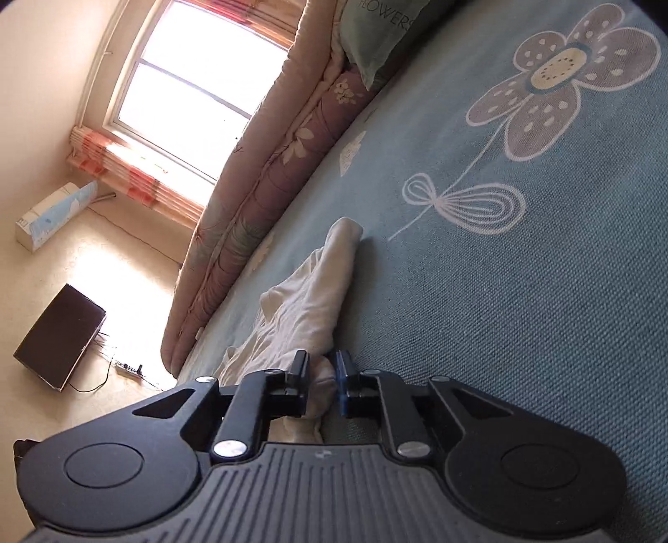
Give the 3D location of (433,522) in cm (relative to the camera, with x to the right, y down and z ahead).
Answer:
(1.8, 3.9, 3.8)

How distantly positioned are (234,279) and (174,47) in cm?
233.0

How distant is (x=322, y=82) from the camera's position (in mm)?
649

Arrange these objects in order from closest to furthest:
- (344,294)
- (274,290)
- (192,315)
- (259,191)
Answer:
(344,294)
(274,290)
(259,191)
(192,315)

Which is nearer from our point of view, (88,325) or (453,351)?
(453,351)

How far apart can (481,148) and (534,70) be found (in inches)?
3.10

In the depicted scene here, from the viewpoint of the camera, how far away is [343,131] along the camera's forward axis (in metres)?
0.675

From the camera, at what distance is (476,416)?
7.1 cm

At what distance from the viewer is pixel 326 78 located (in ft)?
2.106

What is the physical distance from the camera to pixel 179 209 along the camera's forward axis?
2.557 meters

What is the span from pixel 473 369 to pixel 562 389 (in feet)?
0.121

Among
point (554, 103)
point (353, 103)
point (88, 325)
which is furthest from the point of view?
point (88, 325)

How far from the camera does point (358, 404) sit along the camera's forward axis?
0.298ft

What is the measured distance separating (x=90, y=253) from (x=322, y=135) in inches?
97.44

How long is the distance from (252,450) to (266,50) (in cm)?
262.9

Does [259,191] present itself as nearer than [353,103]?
No

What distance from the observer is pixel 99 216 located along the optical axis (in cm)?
240.2

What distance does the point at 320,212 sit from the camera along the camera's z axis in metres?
0.419

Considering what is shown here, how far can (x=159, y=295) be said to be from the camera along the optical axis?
2373 millimetres

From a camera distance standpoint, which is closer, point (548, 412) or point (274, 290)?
point (548, 412)

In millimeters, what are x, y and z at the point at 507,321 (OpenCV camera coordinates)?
(65, 12, 95)

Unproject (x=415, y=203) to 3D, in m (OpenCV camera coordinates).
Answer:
(0.063, -0.057, 0.201)

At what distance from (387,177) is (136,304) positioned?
2473mm
